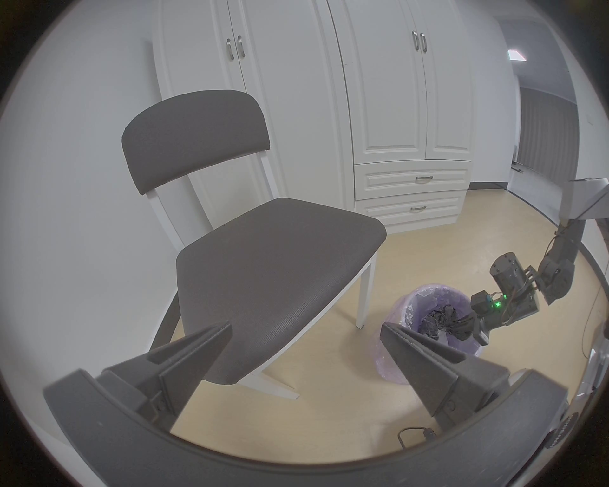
1. For this image, determine the depth of point [349, 109]. Reply in plain English.
The camera is separated from point [349, 109] by 55.6 cm.
2. Not the pixel distance, the real one: how far is point [258, 341] from point [243, 199]? Reply in plain English.
Measured in 3D, the distance from point [258, 341] to point [243, 199] is 74.0 cm.
3. i need the depth for point [371, 191]
Reply in plain English.
The distance between the lens and point [371, 191] is 77.6 cm.
4. Can you tell me which is farther away, point [421, 199] or point [258, 341]? Reply in plain English.
Of the pair point [421, 199] and point [258, 341], the one farther out is point [421, 199].
5. Could you estimate how far point [187, 319] is from the camera? Reply in plain English.
As far as I can tell, point [187, 319] is 19.5 cm from the camera.
